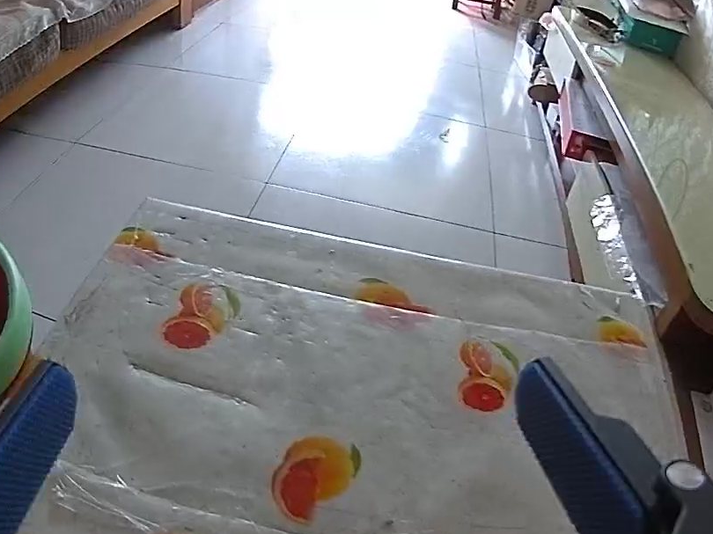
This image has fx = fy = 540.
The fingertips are 23.8 cm off the table.
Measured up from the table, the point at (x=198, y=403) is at 0.0 cm.
